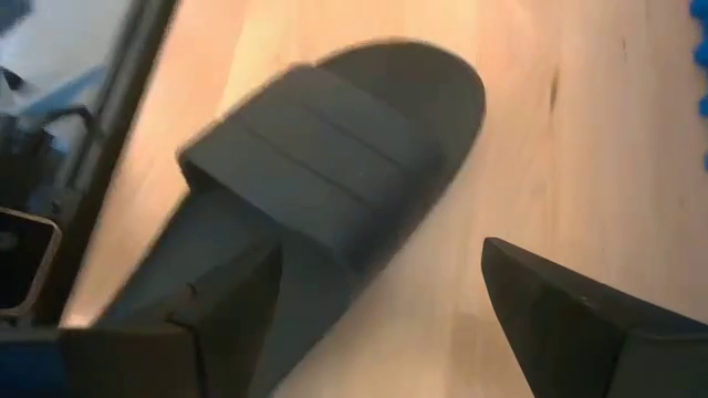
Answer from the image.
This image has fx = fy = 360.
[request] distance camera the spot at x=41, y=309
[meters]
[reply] Approx. 0.161 m
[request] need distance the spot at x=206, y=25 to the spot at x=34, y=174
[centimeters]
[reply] Approx. 11.9 cm
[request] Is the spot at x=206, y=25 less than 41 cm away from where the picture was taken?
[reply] Yep
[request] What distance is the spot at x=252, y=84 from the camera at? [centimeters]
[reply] Approx. 19.5 cm
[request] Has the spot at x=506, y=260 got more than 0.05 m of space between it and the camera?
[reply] Yep
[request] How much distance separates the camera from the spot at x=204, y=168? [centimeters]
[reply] Approx. 13.0 cm
